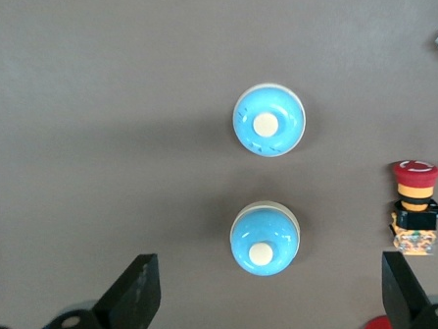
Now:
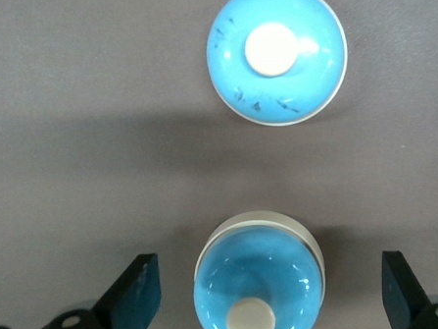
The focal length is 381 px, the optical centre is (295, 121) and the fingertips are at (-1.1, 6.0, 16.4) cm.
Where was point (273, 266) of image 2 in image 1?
[272, 228]
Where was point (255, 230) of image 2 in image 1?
[262, 210]
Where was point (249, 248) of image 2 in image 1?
[259, 219]
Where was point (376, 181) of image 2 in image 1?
[324, 182]
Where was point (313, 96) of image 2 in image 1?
[287, 143]
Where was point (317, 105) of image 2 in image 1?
[290, 147]
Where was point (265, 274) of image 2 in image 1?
[268, 232]
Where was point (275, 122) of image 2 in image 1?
[269, 155]
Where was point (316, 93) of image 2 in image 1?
[289, 142]
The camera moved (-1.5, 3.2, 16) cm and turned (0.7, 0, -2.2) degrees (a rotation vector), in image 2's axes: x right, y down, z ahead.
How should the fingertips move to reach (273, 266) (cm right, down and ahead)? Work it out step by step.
Match in image 1: (272, 228)
Lens distortion: small
Without the rotation = (272, 228) rotated by (-0.7, 0, 2.2) degrees = (268, 232)
Parallax in y = 232 - 266 = -34 px
Pixels from centre = 232 - 121 = 111 px
Depth = (focal length * move down - pixels from centre * move ahead) / parallax = (381 * 3.2 - 111 * 16) / (-34) = (1219.2 - 1776) / (-34) = -556.8 / (-34) = 16.4 cm
Right of the camera = (x - centre x) * depth / focal length = (273 - 295) * 16.4 / 381 = -0.9 cm
Down from the camera = (y - centre y) * depth / focal length = (266 - 121) * 16.4 / 381 = 6.2 cm
From the fingertips = (right, down, depth) - fingertips = (-0.9, 6.2, 16.4) - (-1.1, 6.0, 16.4) = (0.2, 0.2, 0.0) cm
Between the fingers? yes
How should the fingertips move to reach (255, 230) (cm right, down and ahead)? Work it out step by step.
Match in image 1: (262, 210)
Lens distortion: small, but the shift is too small to rely on once the turn is undone
Estimated depth ~ 17.0 cm
Right of the camera = (x - centre x) * depth / focal length = (255 - 295) * 17.0 / 381 = -1.8 cm
Down from the camera = (y - centre y) * depth / focal length = (230 - 121) * 17.0 / 381 = 4.9 cm
From the fingertips = (right, down, depth) - fingertips = (-1.8, 4.9, 17.0) - (-1.1, 6.0, 16.4) = (-0.7, -1.1, 0.6) cm
Between the fingers? maybe
